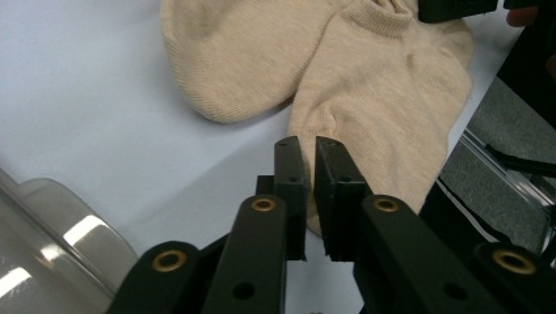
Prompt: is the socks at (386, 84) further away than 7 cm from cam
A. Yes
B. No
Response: A.

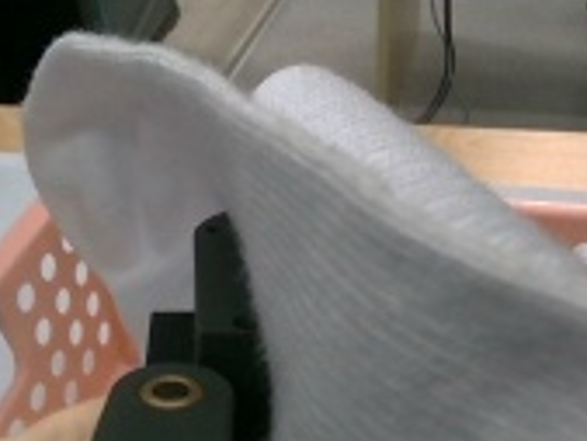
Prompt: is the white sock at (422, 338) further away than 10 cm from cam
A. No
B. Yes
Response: A.

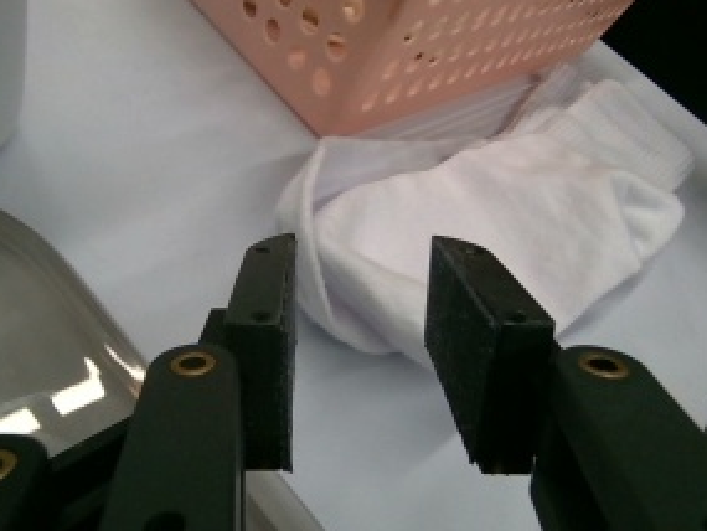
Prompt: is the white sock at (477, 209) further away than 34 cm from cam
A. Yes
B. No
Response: B.

